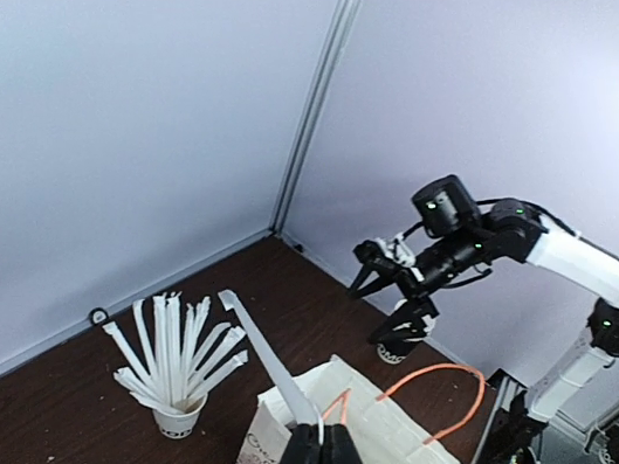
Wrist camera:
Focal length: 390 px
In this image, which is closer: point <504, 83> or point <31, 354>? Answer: Point <31, 354>
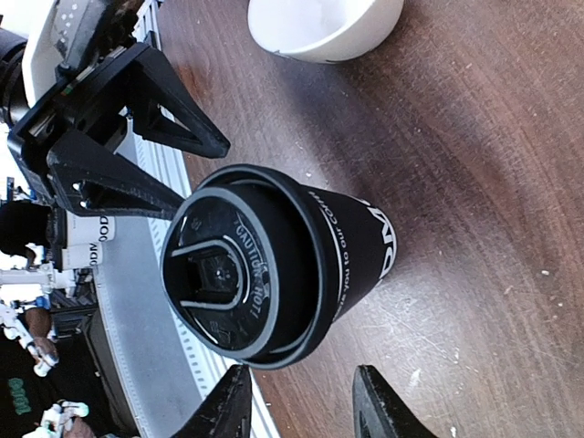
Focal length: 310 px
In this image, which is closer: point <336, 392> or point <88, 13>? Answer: Point <88, 13>
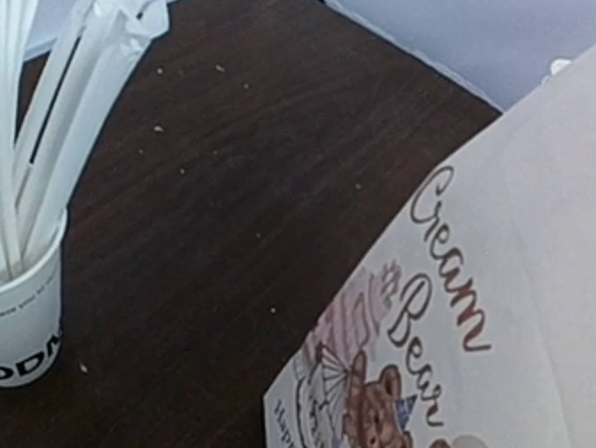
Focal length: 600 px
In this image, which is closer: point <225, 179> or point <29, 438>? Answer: Point <29, 438>
